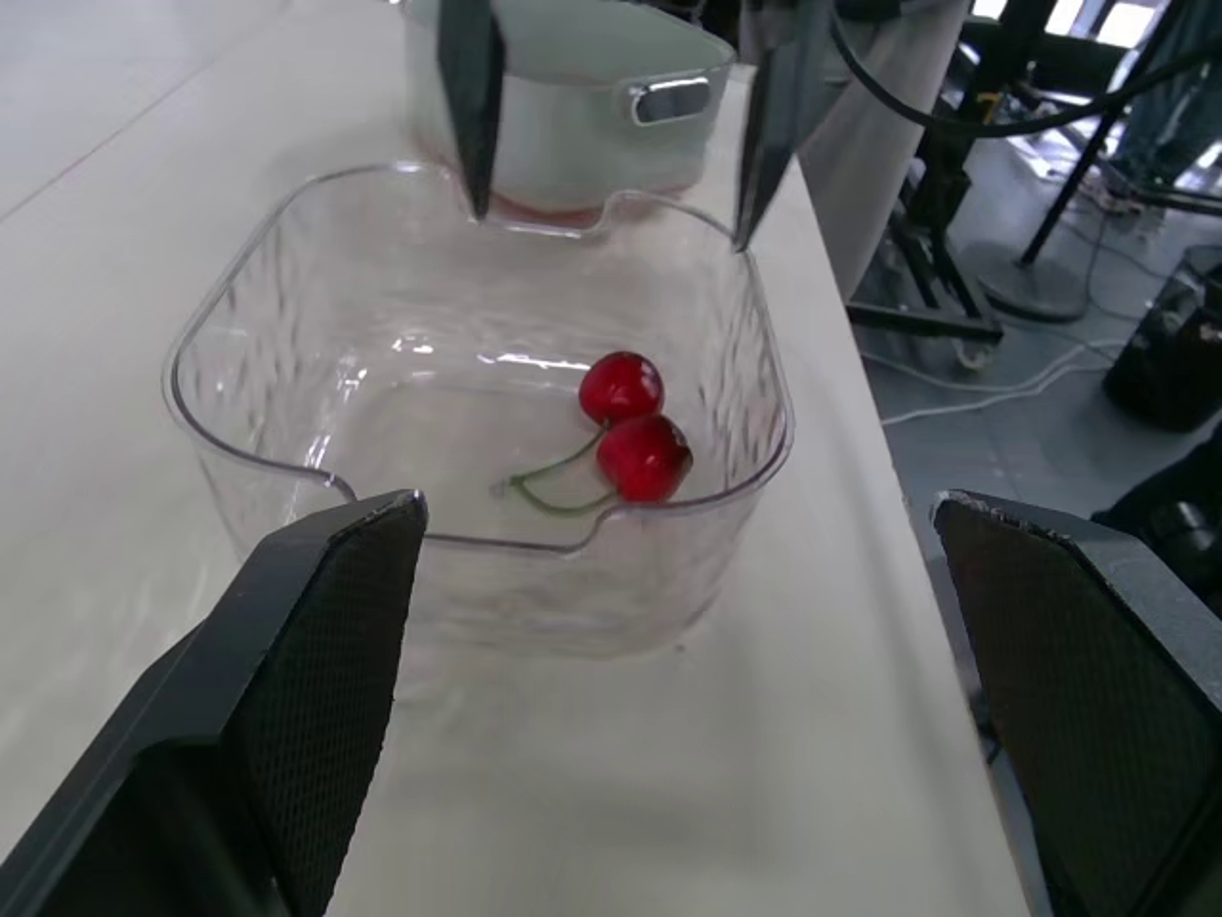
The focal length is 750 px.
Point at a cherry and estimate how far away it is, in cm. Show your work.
Pixel: (621, 386)
Edges: (578, 398), (659, 376)
Size in the image = √((659 - 578)² + (398 - 376)²) = 84 px
Physical size ≈ 3.1 cm
Depth = focal length × physical size / size in the image = 750 × 3.1 / 84 = 27.7 cm
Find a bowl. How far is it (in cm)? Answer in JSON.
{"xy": [388, 342], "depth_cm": 30.0}
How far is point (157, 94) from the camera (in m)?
0.45
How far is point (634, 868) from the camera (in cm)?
17.1
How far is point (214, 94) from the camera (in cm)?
46.1
